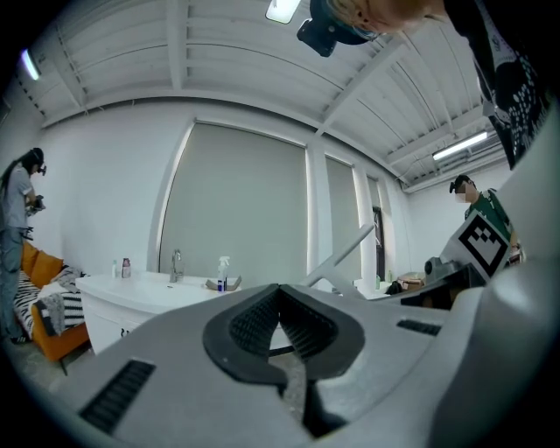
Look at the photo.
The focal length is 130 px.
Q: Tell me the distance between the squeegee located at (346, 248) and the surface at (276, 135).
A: Around 1.94 meters.
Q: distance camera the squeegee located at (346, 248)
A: About 0.19 meters.
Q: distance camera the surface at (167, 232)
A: I'd estimate 1.01 meters.
